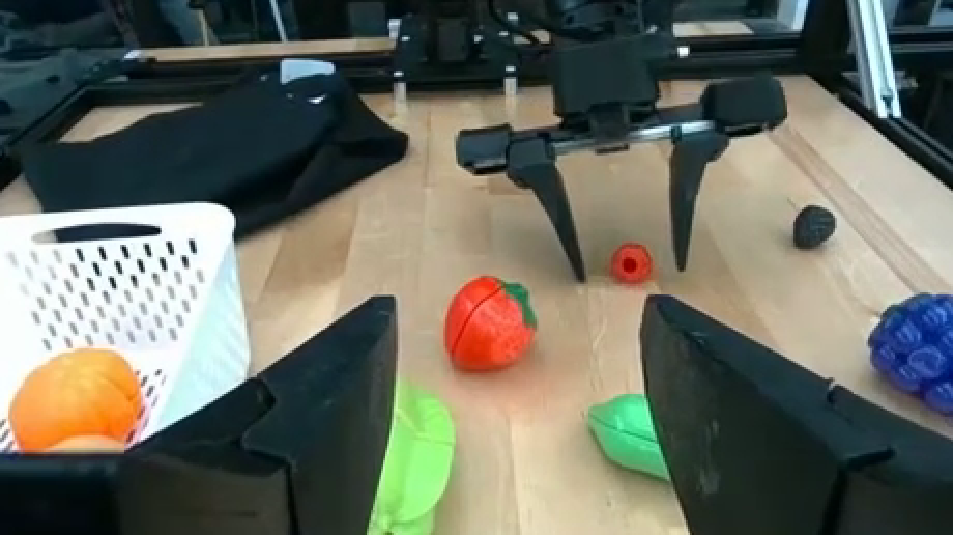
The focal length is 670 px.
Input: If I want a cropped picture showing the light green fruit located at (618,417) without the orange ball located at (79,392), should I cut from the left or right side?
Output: Left.
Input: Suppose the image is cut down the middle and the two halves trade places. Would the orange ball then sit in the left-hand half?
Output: No.
